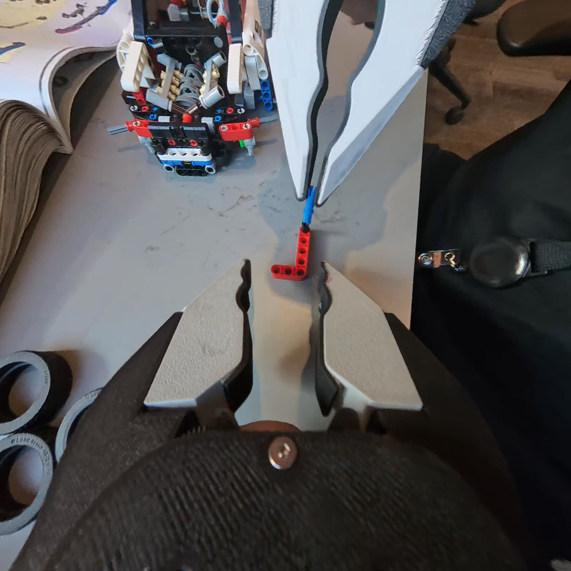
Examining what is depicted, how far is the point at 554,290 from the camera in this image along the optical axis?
0.115 metres

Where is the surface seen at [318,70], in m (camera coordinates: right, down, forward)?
(0.013, -0.086, 0.096)

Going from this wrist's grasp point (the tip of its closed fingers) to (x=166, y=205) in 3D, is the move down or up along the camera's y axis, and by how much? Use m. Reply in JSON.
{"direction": "up", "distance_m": 0.046}

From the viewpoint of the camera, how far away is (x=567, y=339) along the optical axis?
113 mm

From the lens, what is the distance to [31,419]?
0.126 m

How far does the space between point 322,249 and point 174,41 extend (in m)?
0.180

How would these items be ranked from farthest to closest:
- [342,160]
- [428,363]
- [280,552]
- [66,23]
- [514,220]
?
[66,23] > [514,220] > [342,160] > [428,363] > [280,552]

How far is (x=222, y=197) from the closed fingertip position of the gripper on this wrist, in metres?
0.080

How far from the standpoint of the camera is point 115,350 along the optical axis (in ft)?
0.495

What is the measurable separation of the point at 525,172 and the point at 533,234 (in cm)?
4.1

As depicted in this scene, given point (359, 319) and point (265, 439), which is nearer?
point (265, 439)

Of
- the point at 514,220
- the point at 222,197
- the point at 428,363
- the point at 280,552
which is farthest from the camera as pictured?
the point at 222,197

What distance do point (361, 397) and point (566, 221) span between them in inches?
5.56

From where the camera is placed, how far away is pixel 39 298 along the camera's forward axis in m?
0.161

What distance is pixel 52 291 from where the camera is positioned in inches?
6.41

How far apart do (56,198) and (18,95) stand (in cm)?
7.6

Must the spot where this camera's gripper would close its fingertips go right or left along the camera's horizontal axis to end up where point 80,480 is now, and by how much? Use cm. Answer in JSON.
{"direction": "left", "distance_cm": 4.2}

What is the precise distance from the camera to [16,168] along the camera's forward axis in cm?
16.2

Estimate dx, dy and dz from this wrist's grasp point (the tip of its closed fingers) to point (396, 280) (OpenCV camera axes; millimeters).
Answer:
(77, 11, 13)

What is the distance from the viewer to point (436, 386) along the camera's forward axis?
0.067m

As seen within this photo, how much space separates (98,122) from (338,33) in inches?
9.92

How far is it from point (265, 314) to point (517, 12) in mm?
463

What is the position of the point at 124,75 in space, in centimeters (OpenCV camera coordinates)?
(-11.1, -14.5, 16.5)

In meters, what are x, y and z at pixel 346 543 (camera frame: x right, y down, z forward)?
(0.010, 0.042, 0.039)

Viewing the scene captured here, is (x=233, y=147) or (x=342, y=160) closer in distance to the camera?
(x=342, y=160)

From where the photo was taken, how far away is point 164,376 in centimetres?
6.9

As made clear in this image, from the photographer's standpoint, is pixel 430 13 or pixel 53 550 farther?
pixel 430 13
